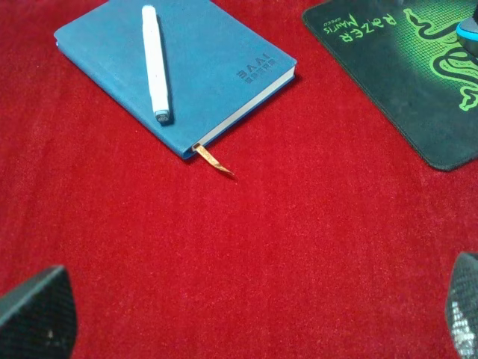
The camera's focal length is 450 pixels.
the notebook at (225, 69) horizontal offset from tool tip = 0.019 m left.
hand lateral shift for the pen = 0.093 m left.
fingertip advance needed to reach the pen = 0.379 m.
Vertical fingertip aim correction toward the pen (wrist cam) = Up.
